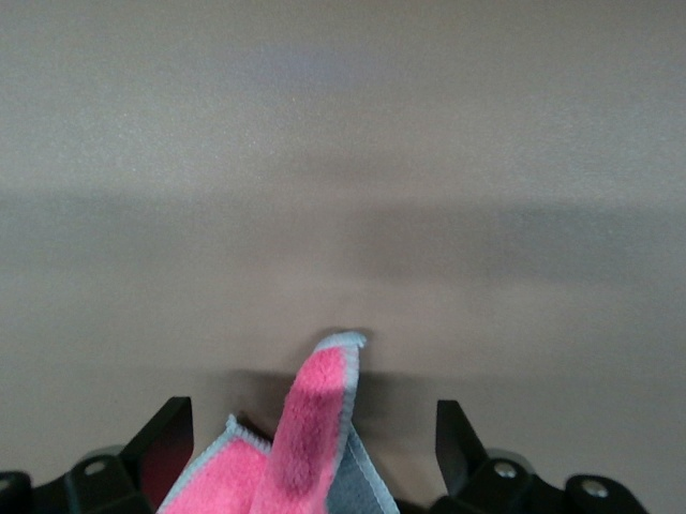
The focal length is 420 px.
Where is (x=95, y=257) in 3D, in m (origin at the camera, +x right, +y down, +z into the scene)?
(-0.102, 0.000, 0.167)

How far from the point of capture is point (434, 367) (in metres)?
0.17

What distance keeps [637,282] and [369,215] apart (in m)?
0.11

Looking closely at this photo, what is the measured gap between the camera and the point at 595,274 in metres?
0.16

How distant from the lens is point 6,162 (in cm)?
16.2

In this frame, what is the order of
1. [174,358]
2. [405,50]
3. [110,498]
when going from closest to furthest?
[110,498] → [405,50] → [174,358]

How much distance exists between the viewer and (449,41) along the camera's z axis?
0.15 m

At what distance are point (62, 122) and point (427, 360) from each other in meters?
0.17

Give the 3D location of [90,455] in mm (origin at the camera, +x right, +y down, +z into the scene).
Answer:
(-112, 87, 181)

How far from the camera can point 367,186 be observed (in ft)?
0.52

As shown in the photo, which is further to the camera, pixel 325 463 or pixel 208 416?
pixel 208 416

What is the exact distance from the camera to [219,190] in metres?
0.16

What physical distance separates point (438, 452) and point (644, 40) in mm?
164

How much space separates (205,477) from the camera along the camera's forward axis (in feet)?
0.59

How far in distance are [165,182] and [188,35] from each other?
0.180 ft

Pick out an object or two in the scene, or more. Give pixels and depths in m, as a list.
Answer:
- towel (309, 429): 0.152 m

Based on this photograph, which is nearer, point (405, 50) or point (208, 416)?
point (405, 50)

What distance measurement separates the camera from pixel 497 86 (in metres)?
0.15
